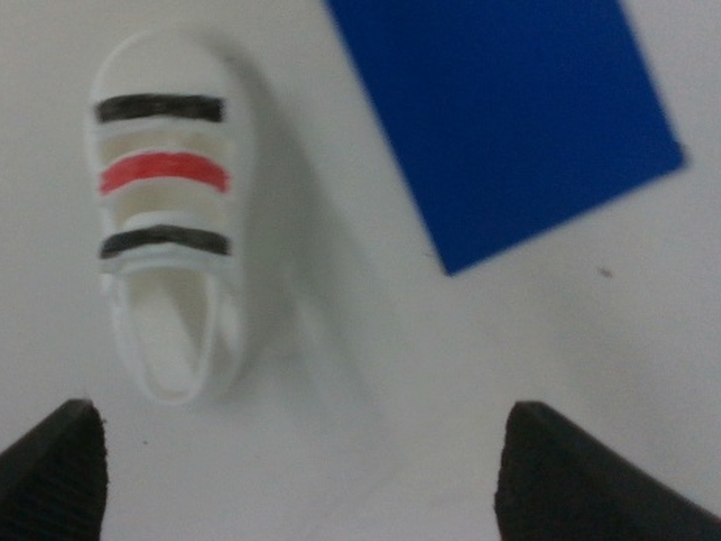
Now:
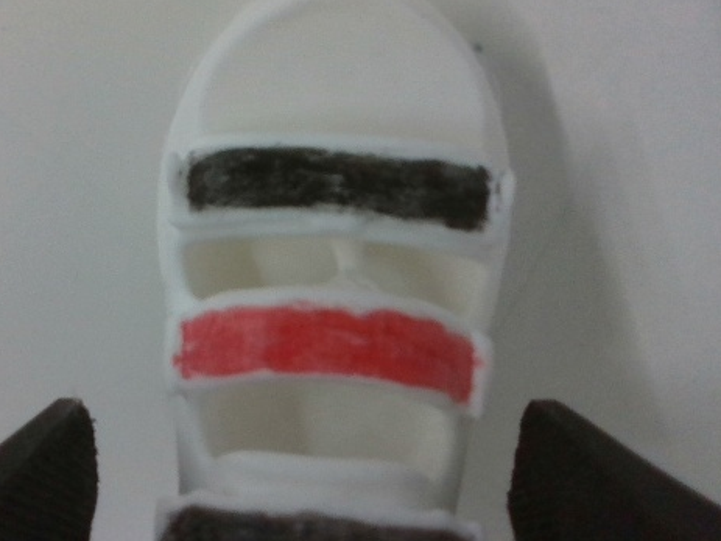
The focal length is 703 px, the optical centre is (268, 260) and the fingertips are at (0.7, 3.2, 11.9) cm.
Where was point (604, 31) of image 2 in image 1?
[286, 50]
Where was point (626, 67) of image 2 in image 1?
[298, 65]
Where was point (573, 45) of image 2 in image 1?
[273, 57]
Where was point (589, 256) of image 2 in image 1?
[301, 156]
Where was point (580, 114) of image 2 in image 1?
[282, 87]
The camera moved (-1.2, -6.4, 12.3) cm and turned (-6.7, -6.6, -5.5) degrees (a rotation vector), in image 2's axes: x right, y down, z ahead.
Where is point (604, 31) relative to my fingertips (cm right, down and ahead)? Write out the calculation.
In image 1: (286, 50)
Lens distortion: small
Without the rotation = (286, 50) rotated by (6.7, 6.6, 5.5) degrees = (396, -39)
Parallax in x = 396 - 604 = -208 px
Pixels from centre = 396 - 268 = 128 px
Depth = (focal length * move right - pixels from centre * move ahead) / parallax = (703 * (-1.2) - 128 * 12.3) / (-208) = (-843.6 - 1574.4) / (-208) = -2418 / (-208) = 11.6 cm
Right of the camera = (x - centre x) * depth / focal length = (604 - 268) * 11.6 / 703 = 5.5 cm
Down from the camera = (y - centre y) * depth / focal length = (31 - 260) * 11.6 / 703 = -3.8 cm
From the fingertips = (right, down, depth) - fingertips = (5.5, -3.8, 11.6) - (0.7, 3.2, 11.9) = (4.8, -7.0, -0.3) cm
If I closed now, would that point be between the fingertips? no
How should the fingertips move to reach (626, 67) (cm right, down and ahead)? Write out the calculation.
In image 1: (298, 65)
Lens distortion: small
Without the rotation = (298, 65) rotated by (6.7, 6.6, 5.5) degrees = (407, -22)
Parallax in x = 407 - 626 = -219 px
Pixels from centre = 407 - 268 = 139 px
Depth = (focal length * move right - pixels from centre * move ahead) / parallax = (703 * (-1.2) - 139 * 12.3) / (-219) = (-843.6 - 1709.7) / (-219) = -2553.3 / (-219) = 11.7 cm
Right of the camera = (x - centre x) * depth / focal length = (626 - 268) * 11.7 / 703 = 6.0 cm
Down from the camera = (y - centre y) * depth / focal length = (67 - 260) * 11.7 / 703 = -3.2 cm
From the fingertips = (right, down, depth) - fingertips = (6.0, -3.2, 11.7) - (0.7, 3.2, 11.9) = (5.3, -6.4, -0.2) cm
If I closed now, would that point be between the fingertips? no
